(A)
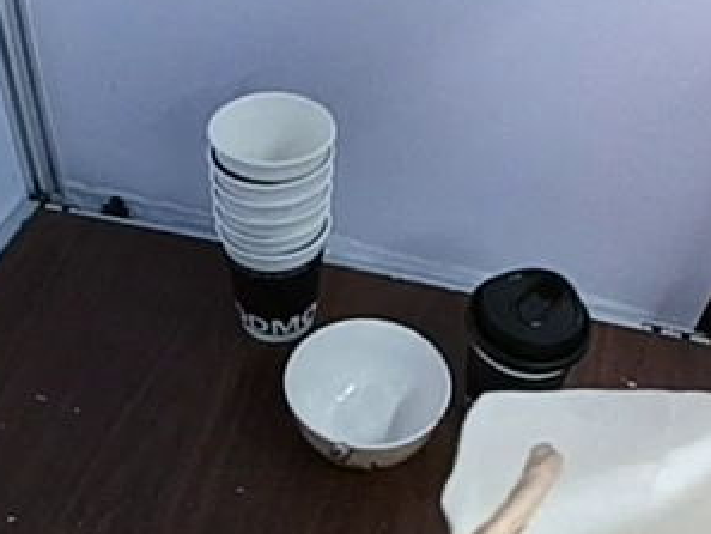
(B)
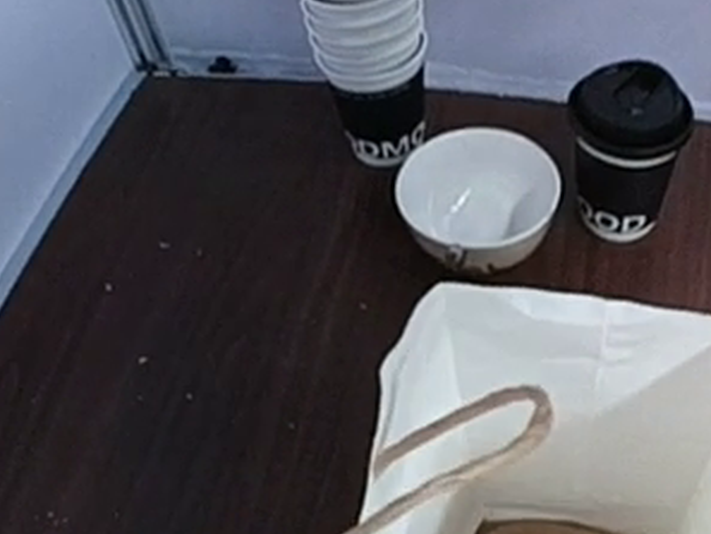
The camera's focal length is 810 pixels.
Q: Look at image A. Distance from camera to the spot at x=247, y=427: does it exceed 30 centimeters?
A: Yes
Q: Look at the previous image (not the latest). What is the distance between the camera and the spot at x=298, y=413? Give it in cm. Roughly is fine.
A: 54
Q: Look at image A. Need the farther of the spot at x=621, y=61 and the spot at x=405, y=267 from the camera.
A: spot at x=405, y=267
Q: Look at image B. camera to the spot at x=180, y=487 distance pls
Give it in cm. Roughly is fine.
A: 53
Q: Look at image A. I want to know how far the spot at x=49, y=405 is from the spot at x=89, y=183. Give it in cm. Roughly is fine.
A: 30
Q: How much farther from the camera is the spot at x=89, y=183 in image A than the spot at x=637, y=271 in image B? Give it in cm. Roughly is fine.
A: 26
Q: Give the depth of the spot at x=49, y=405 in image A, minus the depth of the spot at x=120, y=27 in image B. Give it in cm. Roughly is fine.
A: -21
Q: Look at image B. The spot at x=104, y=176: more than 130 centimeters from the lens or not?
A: No
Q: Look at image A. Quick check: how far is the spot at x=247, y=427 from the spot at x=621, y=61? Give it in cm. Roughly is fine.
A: 41
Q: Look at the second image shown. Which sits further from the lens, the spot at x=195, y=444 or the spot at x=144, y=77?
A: spot at x=144, y=77
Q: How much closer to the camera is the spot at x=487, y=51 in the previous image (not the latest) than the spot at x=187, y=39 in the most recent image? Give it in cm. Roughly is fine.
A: 22
